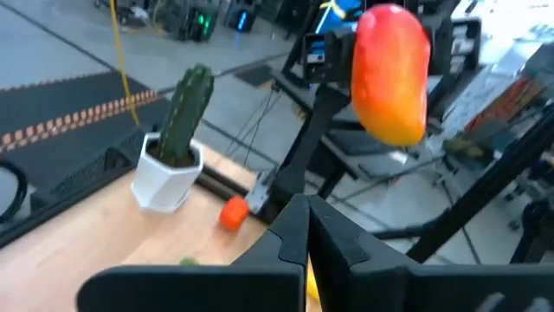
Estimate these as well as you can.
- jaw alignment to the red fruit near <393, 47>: Right: 7.9cm, then up: 6.3cm
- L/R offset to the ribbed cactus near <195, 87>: Left: 16.1cm
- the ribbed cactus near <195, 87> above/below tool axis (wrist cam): Up: 0.5cm
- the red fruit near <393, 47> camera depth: 21.8cm
